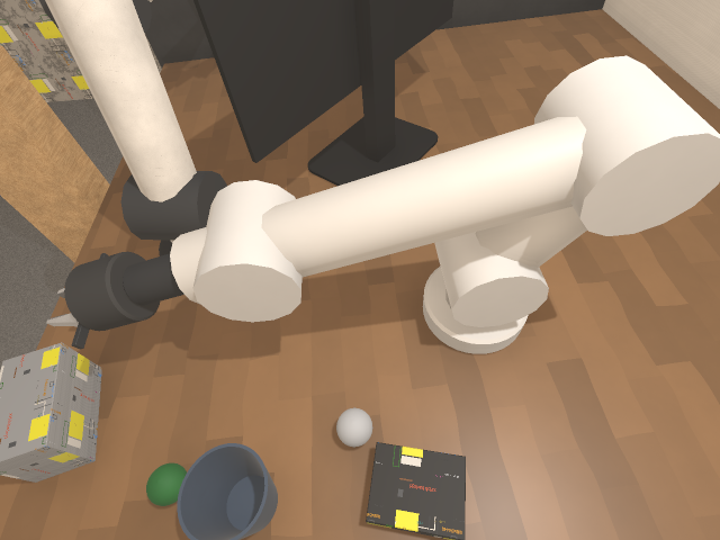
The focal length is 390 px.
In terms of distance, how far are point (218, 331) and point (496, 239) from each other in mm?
382

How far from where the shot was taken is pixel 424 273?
0.57 meters

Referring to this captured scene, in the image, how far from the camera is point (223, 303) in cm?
37.7

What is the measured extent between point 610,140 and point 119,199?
767 millimetres

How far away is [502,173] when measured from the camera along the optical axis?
0.31 m

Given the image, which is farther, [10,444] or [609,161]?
[10,444]

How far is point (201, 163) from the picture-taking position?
76.7cm

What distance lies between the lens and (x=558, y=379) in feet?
1.51

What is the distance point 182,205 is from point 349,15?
33.7 centimetres

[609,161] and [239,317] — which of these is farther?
[239,317]

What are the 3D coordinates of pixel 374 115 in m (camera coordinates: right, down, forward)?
(0.023, -0.254, 0.636)

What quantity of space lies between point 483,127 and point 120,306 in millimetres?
688

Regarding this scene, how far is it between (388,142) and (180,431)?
558 mm

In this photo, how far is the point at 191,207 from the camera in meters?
0.49

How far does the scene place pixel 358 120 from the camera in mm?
812

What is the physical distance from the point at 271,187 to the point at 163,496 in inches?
12.99

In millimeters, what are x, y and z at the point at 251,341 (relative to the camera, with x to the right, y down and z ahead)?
(-146, 96, 523)

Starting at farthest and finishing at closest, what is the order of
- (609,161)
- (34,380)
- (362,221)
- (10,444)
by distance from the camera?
(34,380) → (10,444) → (362,221) → (609,161)

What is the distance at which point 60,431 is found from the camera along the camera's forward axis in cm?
40.8

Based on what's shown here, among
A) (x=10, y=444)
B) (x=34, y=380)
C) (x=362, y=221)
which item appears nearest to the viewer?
(x=362, y=221)

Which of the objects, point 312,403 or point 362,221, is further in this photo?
point 312,403

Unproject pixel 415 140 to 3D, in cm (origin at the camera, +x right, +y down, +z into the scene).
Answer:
(10.6, -24.8, 74.1)

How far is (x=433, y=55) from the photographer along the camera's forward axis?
95.3 centimetres
